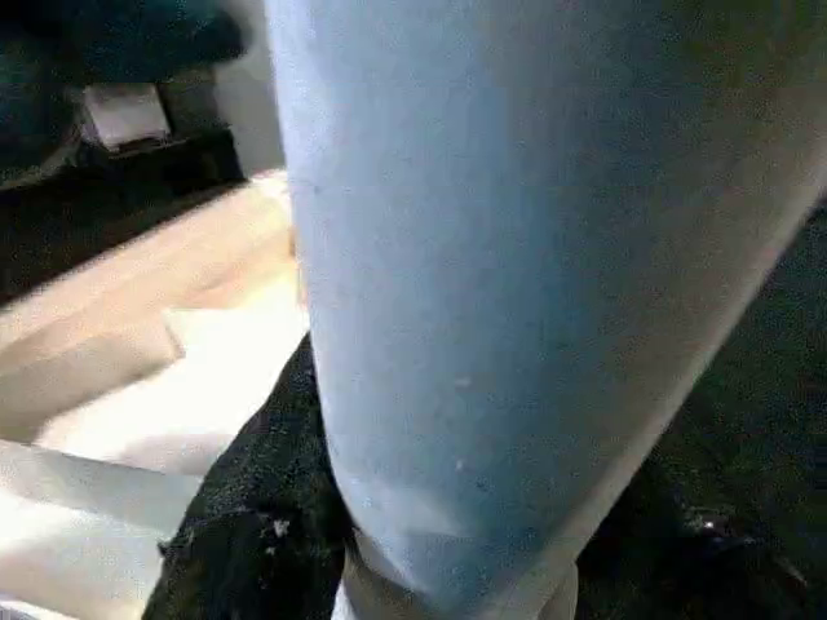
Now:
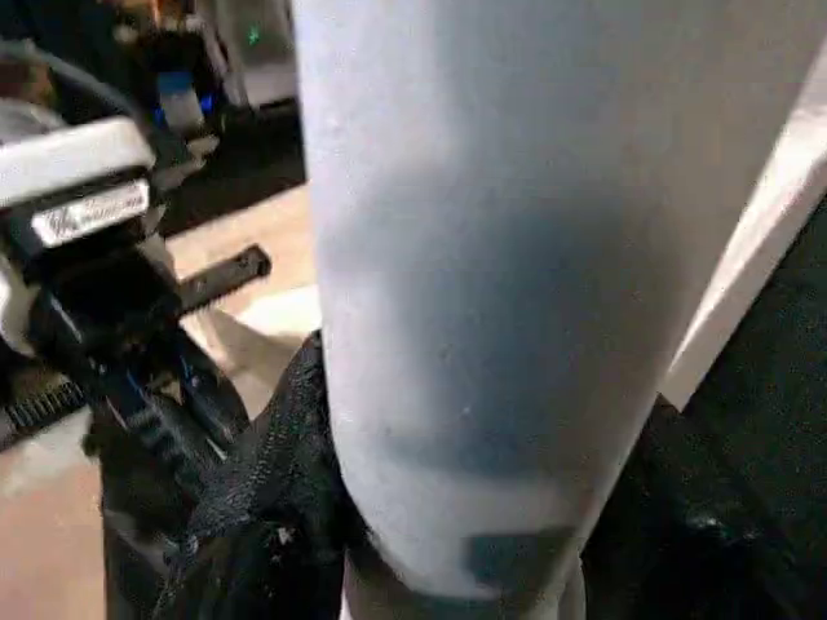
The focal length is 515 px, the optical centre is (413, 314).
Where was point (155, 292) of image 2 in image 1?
out of view
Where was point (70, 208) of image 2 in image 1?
out of view
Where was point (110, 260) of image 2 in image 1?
out of view
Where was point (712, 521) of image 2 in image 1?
on the gripper
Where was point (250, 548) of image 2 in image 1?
on the gripper
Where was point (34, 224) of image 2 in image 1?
out of view
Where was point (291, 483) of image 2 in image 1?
on the gripper
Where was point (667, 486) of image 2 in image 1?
on the gripper
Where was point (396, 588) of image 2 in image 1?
on the gripper
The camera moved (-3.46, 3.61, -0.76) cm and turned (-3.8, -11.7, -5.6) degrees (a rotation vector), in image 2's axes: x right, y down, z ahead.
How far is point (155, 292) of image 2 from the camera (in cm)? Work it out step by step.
Same point in image 1: out of view, so can't triangulate
Depth by eye: about 20.9 cm
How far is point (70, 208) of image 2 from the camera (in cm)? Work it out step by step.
Same point in image 1: out of view, so can't triangulate
Depth by eye: about 17.6 cm
